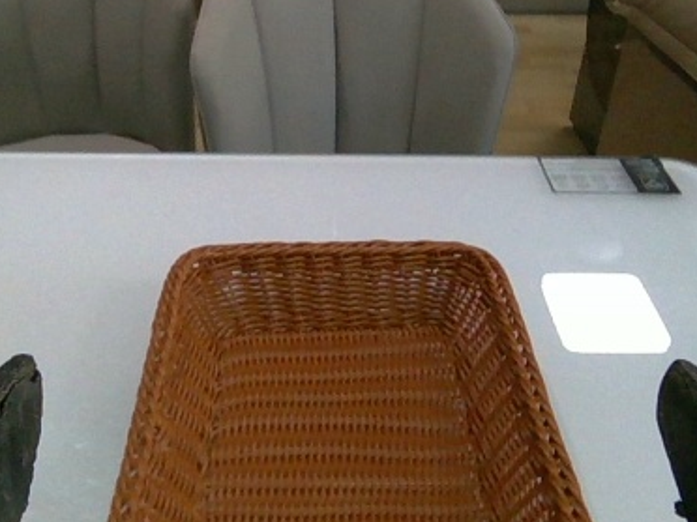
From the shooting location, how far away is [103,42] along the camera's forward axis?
1299mm

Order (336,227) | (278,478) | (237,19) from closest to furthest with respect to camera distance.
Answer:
1. (278,478)
2. (336,227)
3. (237,19)

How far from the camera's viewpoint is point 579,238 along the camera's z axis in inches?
28.48

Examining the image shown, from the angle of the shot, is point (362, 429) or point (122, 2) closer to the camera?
point (362, 429)

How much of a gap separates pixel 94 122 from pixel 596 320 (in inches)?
42.81

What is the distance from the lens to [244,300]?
56.1 cm

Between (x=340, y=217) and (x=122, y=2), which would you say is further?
(x=122, y=2)

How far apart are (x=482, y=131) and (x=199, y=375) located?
0.655 m

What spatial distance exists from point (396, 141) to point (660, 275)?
0.522 meters

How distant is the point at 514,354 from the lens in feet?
1.555

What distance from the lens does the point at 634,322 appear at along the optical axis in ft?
2.055

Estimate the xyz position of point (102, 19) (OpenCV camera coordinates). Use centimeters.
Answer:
(-44.1, -43.3, 128.1)

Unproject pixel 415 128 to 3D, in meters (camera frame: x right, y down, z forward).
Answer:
(0.097, -0.197, 1.103)

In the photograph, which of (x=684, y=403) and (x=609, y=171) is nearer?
(x=684, y=403)

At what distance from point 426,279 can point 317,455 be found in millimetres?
159

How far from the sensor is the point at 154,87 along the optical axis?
1281mm

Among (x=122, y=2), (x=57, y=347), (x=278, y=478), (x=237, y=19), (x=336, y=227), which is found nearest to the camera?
(x=278, y=478)

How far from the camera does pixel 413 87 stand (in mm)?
1079

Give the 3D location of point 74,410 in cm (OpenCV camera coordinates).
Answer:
(-19.1, 10.4, 51.2)

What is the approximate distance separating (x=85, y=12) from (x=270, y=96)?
0.465m

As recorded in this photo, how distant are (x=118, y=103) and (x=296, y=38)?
18.36 inches

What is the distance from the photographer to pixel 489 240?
0.709m

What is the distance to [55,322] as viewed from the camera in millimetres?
584
